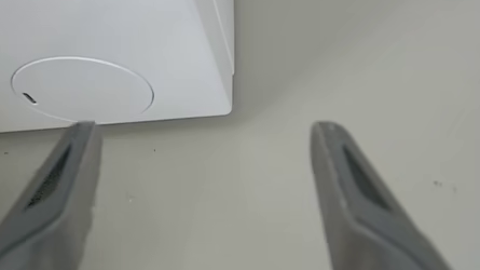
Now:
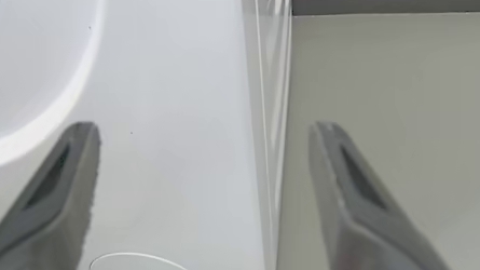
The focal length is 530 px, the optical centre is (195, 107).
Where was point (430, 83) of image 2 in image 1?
out of view
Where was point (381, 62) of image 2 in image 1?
out of view
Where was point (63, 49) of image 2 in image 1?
out of view
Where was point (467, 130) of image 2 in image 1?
out of view
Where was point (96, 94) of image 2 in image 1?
out of view
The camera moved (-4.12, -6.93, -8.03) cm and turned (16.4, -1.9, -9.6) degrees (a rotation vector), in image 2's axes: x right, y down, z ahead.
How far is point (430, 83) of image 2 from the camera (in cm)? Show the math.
Match in image 1: out of view, so can't triangulate
Estimated depth ≈ 78.8 cm
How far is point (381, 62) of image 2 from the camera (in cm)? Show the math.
Match in image 1: out of view, so can't triangulate
Estimated depth ≈ 84.4 cm
